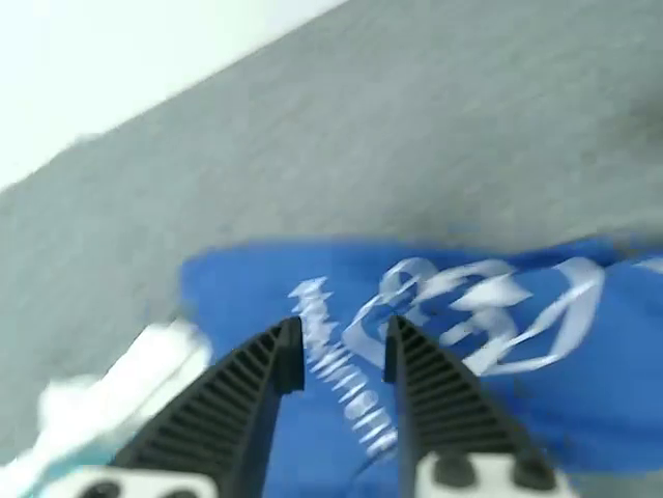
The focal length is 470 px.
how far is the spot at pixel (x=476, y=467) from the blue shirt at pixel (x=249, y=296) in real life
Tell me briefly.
Estimated: 27.7 cm.
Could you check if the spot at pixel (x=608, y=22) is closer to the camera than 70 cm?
yes
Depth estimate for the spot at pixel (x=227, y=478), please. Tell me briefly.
Estimated at 7.7 cm.
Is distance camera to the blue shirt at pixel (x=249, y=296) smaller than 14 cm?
no
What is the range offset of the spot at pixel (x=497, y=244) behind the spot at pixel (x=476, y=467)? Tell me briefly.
Estimated 24.0 cm.
